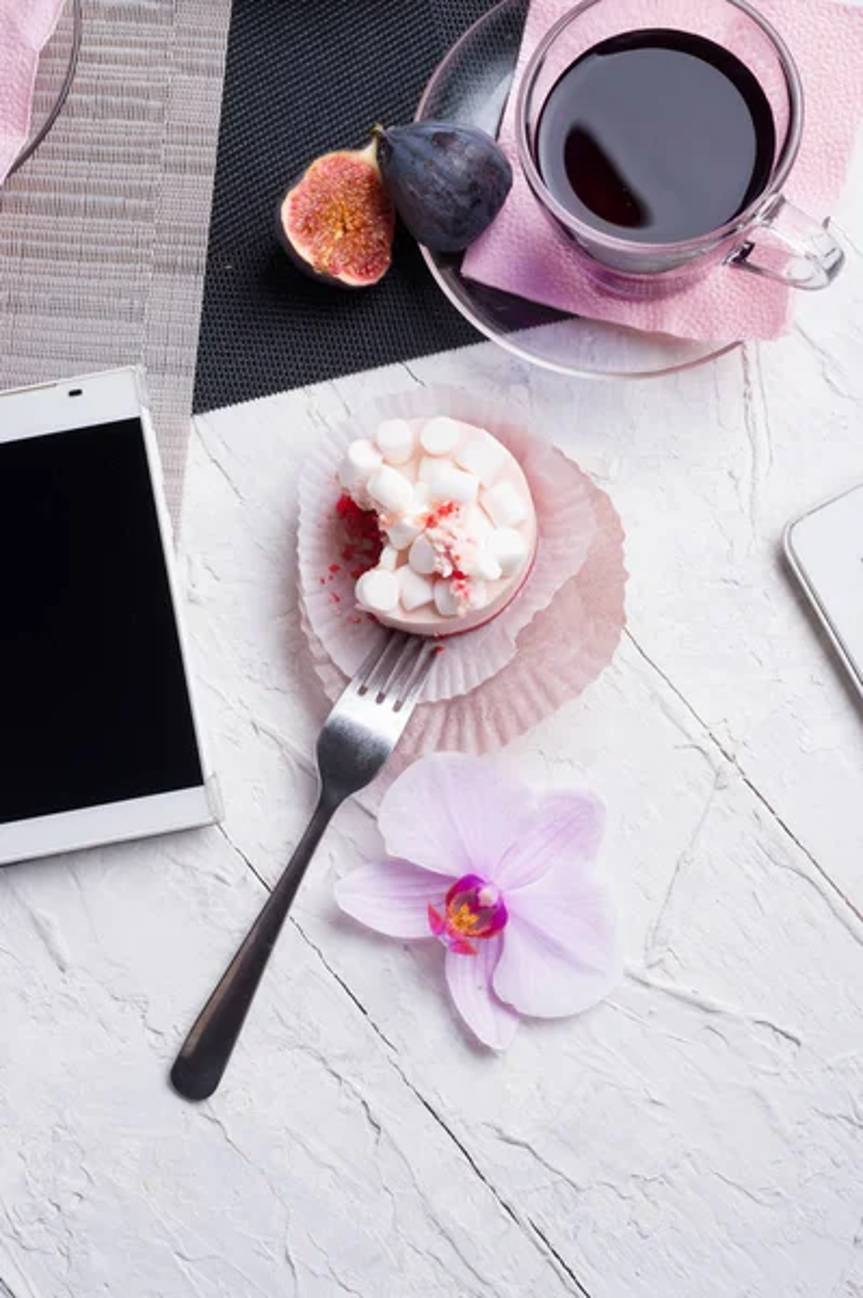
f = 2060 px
Distance between the whole purple fig located at (444, 180) and the halved fig located at (340, 219) please
[inches]
1.7
What's the distance from my viewpoint to the whole purple fig located at (444, 180) in inches?
25.5
What depth would a depth sensor at the camera report for the pink paper baking cup located at (535, 665) in inches?
26.1
What distance separates the fork handle located at (243, 976) from the camera in inches?
26.1
From the camera, how far is the silver fork in inches?
26.0
